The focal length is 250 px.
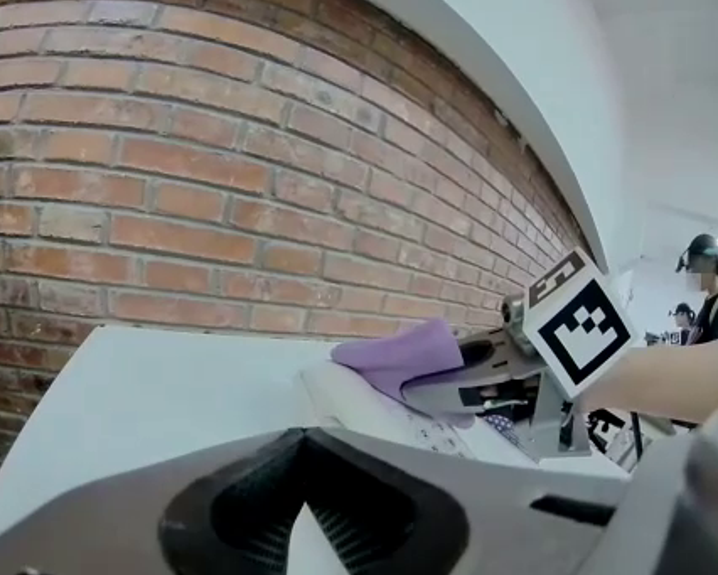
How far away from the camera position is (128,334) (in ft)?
0.94

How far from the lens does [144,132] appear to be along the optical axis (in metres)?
0.26

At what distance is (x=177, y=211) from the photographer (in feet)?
1.03

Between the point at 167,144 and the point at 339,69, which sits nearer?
the point at 167,144

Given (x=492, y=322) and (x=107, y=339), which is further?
(x=492, y=322)

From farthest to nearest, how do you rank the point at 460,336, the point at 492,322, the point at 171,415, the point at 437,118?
the point at 492,322 → the point at 460,336 → the point at 437,118 → the point at 171,415

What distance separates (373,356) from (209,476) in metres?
0.20

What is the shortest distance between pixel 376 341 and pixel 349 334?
1.043 ft

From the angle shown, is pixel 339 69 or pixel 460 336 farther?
pixel 460 336

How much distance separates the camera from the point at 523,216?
0.88 m

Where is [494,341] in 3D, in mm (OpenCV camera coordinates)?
(128, 48, 232)

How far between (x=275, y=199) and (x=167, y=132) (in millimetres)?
200

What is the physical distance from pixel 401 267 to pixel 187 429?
517 millimetres

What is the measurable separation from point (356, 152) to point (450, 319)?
1.772ft

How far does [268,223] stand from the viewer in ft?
1.31

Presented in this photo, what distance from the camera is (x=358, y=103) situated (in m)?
0.43

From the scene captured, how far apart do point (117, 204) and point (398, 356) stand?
1.396ft

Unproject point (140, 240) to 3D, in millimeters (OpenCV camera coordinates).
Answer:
(-318, -78, 289)

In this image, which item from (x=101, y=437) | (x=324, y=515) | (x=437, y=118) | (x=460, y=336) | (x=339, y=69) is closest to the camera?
(x=324, y=515)

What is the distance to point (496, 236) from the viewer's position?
2.619 ft

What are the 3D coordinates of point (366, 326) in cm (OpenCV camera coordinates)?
(1.9, 8.8, 58.3)

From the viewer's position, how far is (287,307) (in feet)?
1.51

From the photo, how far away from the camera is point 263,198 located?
1.265 ft
